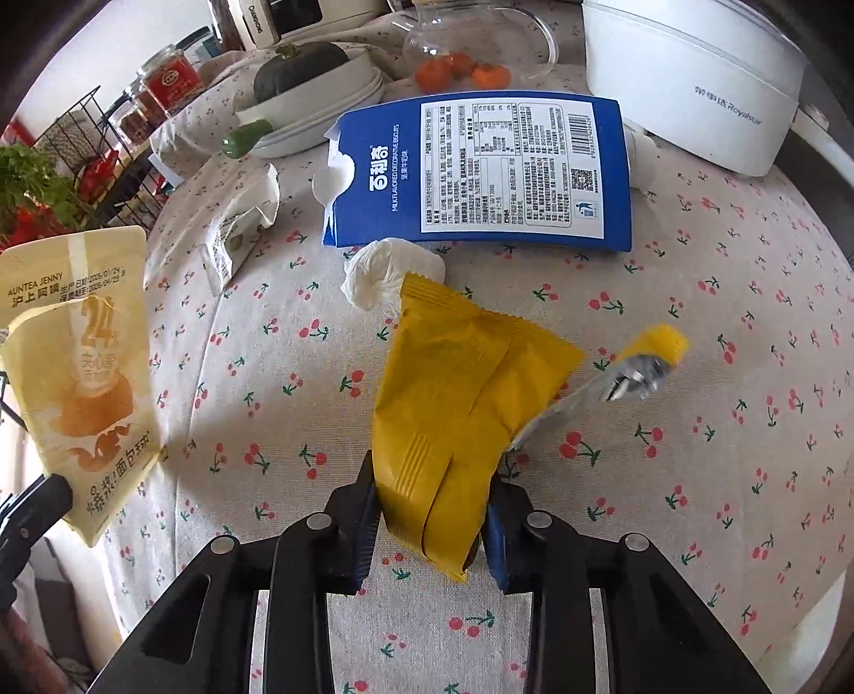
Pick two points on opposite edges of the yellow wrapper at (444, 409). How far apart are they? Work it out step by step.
True span ≈ 8.0 cm
Opposite edges: (385, 521), (497, 312)
Apparent span = √((497 − 385)² + (521 − 312)²) = 237 px
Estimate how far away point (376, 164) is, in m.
0.149
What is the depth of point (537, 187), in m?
0.134
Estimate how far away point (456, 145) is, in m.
0.136
